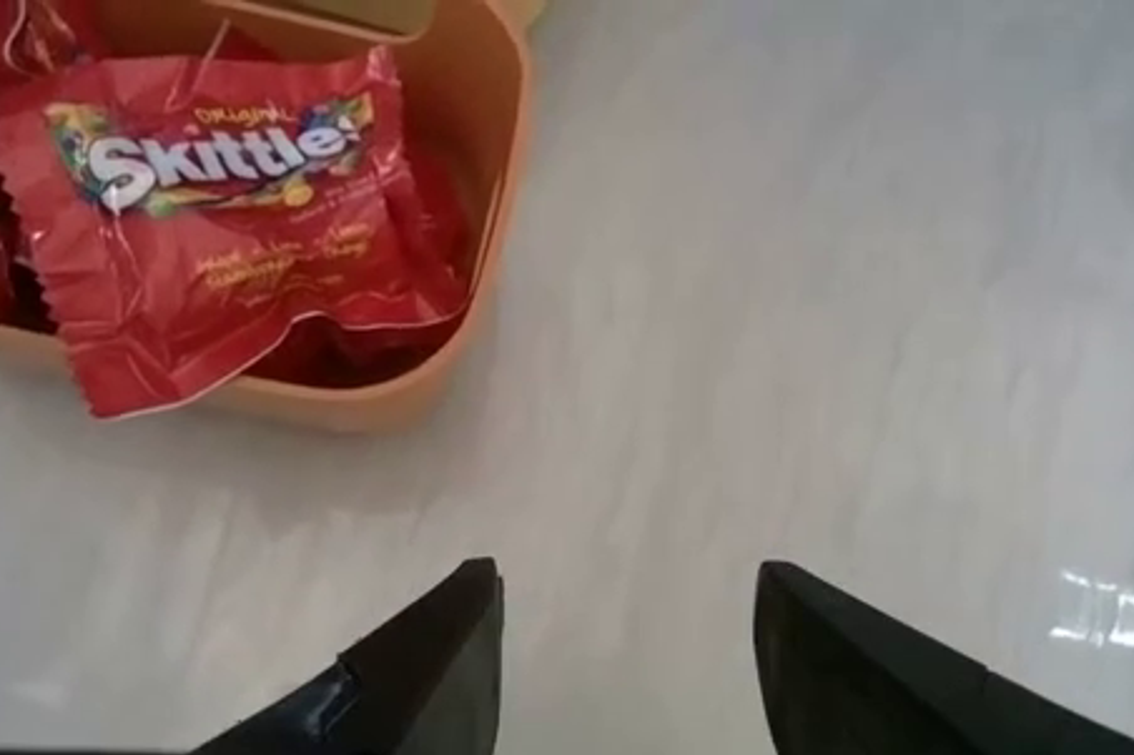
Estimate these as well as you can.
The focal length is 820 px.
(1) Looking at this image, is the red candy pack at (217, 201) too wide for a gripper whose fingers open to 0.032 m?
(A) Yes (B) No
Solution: A
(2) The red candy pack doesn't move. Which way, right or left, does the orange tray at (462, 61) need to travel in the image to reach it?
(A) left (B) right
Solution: A
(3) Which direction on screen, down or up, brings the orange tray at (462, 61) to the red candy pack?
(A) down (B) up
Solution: A
